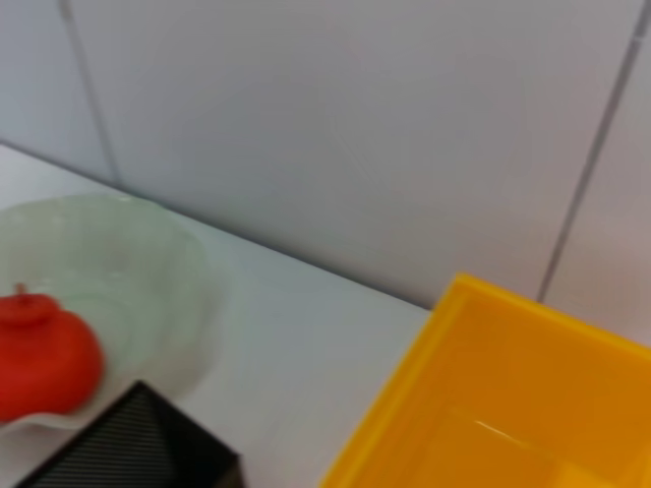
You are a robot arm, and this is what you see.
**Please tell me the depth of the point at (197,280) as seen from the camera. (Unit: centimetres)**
47.0 centimetres

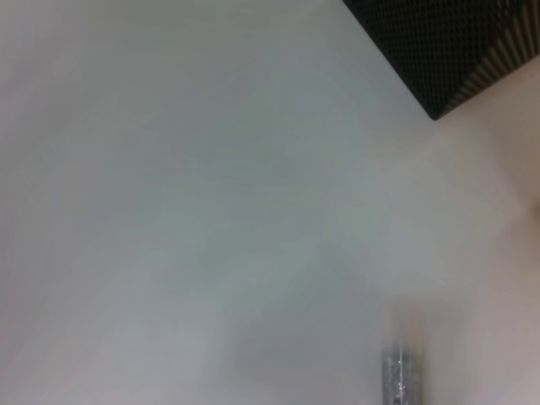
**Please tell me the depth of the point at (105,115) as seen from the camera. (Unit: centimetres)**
21.8 centimetres

